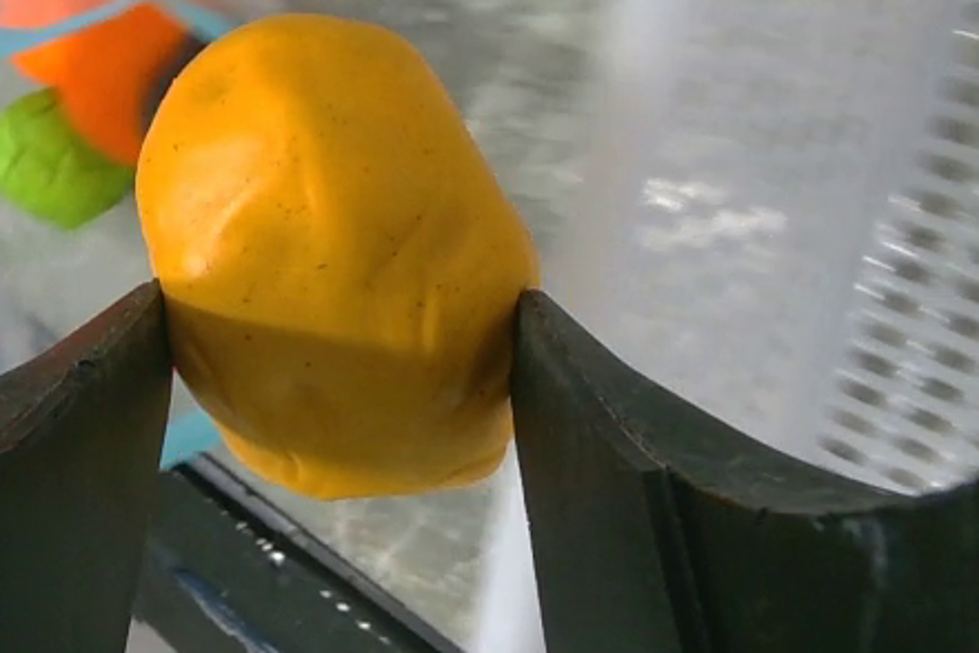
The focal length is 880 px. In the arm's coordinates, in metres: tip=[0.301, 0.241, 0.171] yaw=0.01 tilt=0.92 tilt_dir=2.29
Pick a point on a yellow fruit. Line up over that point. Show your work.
Yellow fruit: at (342, 256)
Spot straight below the gripper: (341, 305)
Gap right in the picture ≈ 0.016 m
Gap up in the picture ≈ 0.016 m
Picture right, in the arm's axes = (cos(yaw), sin(yaw)) = (cos(0.01), sin(0.01)) = (1.000, 0.010)
Picture up, in the arm's axes = (-sin(yaw), cos(yaw)) = (-0.010, 1.000)
Move = gap right * picture right + gap up * picture up = 0.016 * (1.000, 0.010) + 0.016 * (-0.010, 1.000) = (0.016, 0.016) m
Target = tip + move = (0.301, 0.241) + (0.016, 0.016) = (0.317, 0.257) m
Length of the move = sqrt(0.016^2 + 0.016^2) = 0.023 m
Lined up before moving (within 0.02 m)? 0.023 >= 0.02, so no
